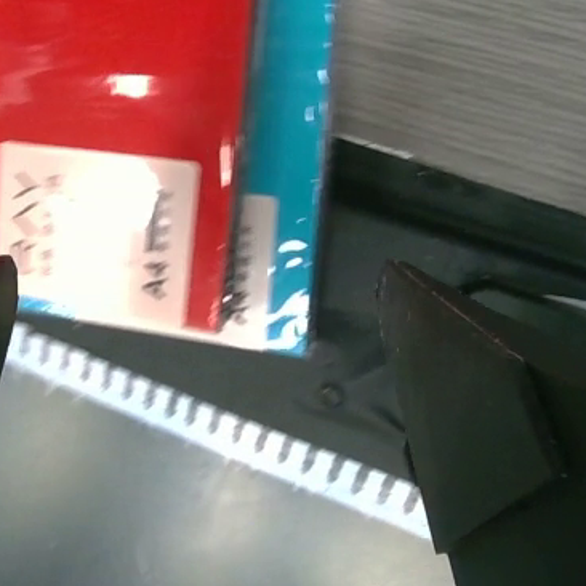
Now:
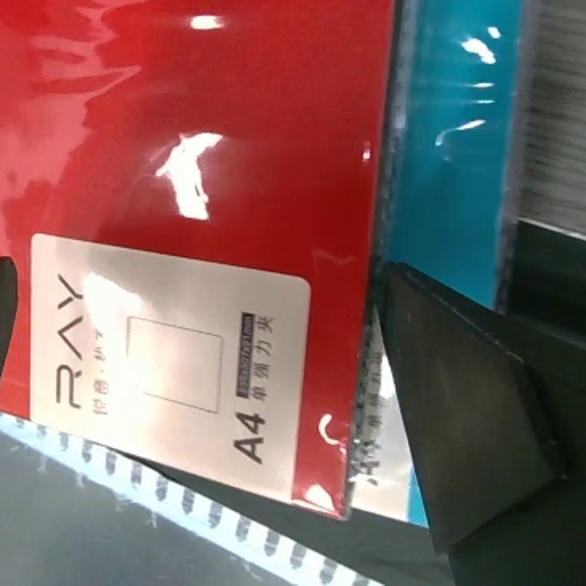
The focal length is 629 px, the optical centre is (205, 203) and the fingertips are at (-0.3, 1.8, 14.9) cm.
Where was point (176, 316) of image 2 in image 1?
[101, 197]
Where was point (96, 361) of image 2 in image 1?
[44, 236]
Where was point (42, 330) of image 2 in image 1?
[1, 216]
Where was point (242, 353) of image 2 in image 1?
[150, 219]
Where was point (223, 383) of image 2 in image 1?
[134, 243]
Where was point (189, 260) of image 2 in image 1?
[116, 154]
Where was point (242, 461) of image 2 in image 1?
[147, 301]
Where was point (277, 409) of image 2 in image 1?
[173, 258]
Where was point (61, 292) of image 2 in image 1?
[19, 185]
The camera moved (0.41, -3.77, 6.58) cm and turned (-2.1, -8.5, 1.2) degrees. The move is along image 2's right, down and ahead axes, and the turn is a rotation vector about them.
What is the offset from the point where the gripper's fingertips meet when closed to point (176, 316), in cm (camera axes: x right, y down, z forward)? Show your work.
Match in image 1: (101, 197)
Lens distortion: small
Without the rotation = (101, 197) rotated by (2.1, 8.5, -1.2) degrees = (195, 175)
Parallax in y = 175 - 316 = -141 px
Pixels from centre = 175 - 203 = -28 px
Depth = (focal length * move down - pixels from centre * move ahead) / parallax = (629 * (-3.77) - (-28) * 6.58) / (-141) = (-2371.33 - (-184.24)) / (-141) = -2187.09 / (-141) = 15.5 cm
Right of the camera = (x - centre x) * depth / focal length = (176 - 205) * 15.5 / 629 = -0.7 cm
Down from the camera = (y - centre y) * depth / focal length = (316 - 203) * 15.5 / 629 = 2.8 cm
Offset = (right, down, depth) - fingertips = (-0.7, 2.8, 15.5) - (-0.3, 1.8, 14.9) = (-0.4, 1.0, 0.6) cm
Is that point where the fingertips would close? maybe
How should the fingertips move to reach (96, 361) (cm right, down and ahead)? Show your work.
Match in image 1: (44, 236)
Lens distortion: small
Without the rotation = (44, 236) rotated by (2.1, 8.5, -1.2) degrees = (141, 215)
Parallax in y = 215 - 361 = -146 px
Pixels from centre = 215 - 203 = 12 px
Depth = (focal length * move down - pixels from centre * move ahead) / parallax = (629 * (-3.77) - 12 * 6.58) / (-146) = (-2371.33 - 78.96) / (-146) = -2450.29 / (-146) = 16.8 cm
Right of the camera = (x - centre x) * depth / focal length = (96 - 205) * 16.8 / 629 = -2.9 cm
Down from the camera = (y - centre y) * depth / focal length = (361 - 203) * 16.8 / 629 = 4.2 cm
Offset = (right, down, depth) - fingertips = (-2.9, 4.2, 16.8) - (-0.3, 1.8, 14.9) = (-2.6, 2.4, 1.9) cm
Is that point where the fingertips would close? no
